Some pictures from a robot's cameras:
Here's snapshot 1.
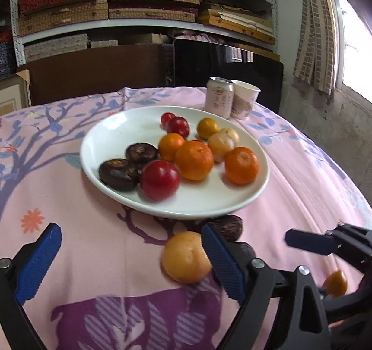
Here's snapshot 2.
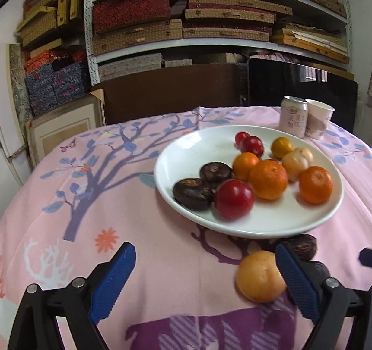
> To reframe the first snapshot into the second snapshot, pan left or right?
left
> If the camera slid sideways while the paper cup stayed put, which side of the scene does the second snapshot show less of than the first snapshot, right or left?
right
